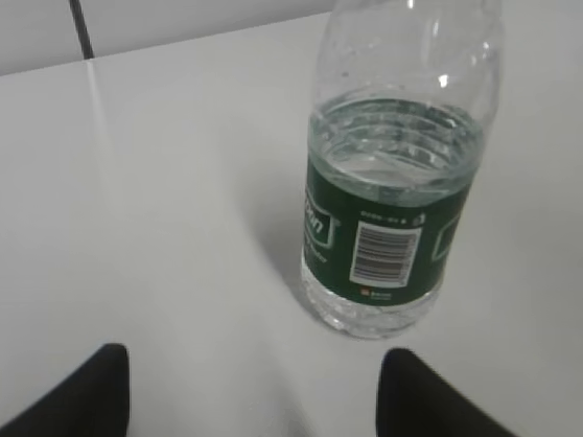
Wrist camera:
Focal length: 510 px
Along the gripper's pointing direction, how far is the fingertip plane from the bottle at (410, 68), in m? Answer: 0.322
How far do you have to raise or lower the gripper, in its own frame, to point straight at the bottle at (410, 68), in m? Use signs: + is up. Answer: 0.048
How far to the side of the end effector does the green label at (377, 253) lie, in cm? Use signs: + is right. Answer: 4.2
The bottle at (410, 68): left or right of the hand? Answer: right
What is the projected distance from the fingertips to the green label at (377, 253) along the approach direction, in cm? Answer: 6.3
